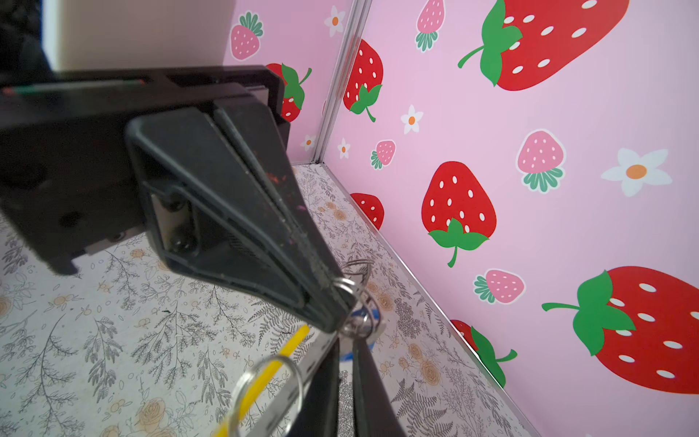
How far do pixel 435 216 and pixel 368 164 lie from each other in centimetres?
25.7

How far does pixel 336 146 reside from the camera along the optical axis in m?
0.841

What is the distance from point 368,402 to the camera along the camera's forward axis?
6.3 centimetres

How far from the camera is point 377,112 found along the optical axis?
0.686 meters

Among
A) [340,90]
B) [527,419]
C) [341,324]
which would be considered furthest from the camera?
[340,90]

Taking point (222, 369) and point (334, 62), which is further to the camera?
point (334, 62)

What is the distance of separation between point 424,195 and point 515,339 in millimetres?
336

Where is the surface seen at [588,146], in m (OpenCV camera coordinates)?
(0.375, -0.097, 0.377)

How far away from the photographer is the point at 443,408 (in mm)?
436

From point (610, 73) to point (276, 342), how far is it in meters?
0.637

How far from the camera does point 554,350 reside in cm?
44.5

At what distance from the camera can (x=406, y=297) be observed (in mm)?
582

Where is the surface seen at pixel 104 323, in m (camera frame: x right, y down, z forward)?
(-0.352, 0.151, 0.357)

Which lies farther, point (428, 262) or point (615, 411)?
point (428, 262)

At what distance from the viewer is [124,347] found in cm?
34.6

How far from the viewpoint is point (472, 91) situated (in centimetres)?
49.3

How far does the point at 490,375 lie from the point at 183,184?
663 mm
